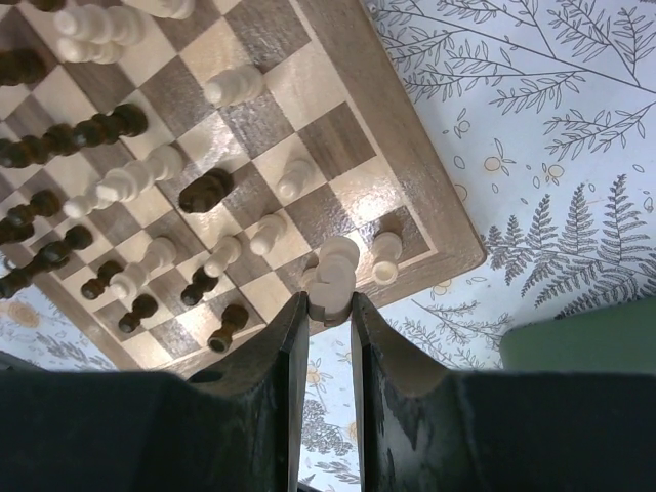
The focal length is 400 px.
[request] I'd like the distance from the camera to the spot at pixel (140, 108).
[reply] 21 centimeters
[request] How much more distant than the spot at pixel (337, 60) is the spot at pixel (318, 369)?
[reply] 13 centimeters
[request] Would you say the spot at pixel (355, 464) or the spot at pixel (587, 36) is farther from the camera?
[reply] The spot at pixel (355, 464)
